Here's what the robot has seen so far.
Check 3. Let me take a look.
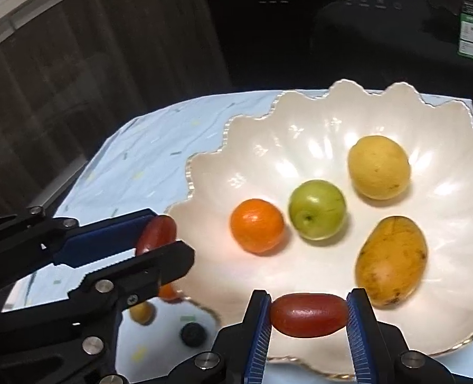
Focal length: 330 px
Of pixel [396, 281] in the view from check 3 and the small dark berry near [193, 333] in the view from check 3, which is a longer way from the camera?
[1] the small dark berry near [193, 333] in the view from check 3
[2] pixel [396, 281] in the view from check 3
1
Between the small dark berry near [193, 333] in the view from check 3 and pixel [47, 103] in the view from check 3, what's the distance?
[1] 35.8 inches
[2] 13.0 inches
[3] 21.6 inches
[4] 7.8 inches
3
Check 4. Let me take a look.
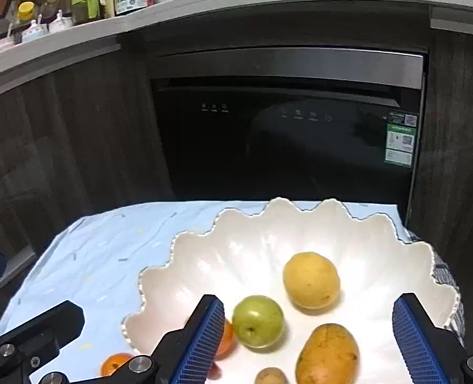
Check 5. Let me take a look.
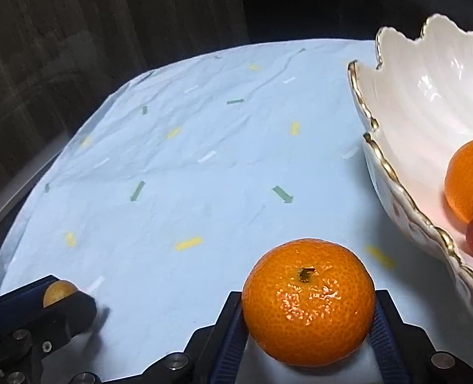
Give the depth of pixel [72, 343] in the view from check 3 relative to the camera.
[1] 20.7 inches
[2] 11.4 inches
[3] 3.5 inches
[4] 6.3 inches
3
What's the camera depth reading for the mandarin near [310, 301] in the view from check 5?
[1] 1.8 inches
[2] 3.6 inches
2
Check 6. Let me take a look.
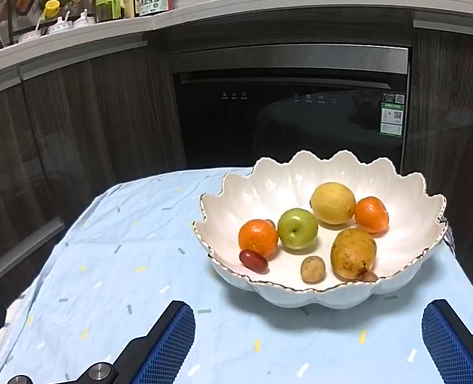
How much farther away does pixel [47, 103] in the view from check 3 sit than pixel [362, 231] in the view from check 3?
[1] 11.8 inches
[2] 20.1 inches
1
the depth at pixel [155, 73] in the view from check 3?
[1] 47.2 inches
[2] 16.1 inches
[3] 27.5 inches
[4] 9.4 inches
3
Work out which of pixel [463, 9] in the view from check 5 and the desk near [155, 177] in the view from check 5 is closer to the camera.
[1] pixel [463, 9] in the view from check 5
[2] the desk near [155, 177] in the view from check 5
2
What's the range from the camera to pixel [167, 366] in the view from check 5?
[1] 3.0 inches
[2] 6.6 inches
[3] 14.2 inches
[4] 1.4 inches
1
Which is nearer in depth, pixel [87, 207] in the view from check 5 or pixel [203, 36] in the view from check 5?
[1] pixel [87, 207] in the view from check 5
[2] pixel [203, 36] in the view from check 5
1
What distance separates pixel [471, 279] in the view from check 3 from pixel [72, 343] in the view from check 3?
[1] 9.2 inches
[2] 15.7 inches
1
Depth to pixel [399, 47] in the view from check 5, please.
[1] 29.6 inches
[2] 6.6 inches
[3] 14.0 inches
2
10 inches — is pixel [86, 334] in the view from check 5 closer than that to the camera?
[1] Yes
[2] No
1
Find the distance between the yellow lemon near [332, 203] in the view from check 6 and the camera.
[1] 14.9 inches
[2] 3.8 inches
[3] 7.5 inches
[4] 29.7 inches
1
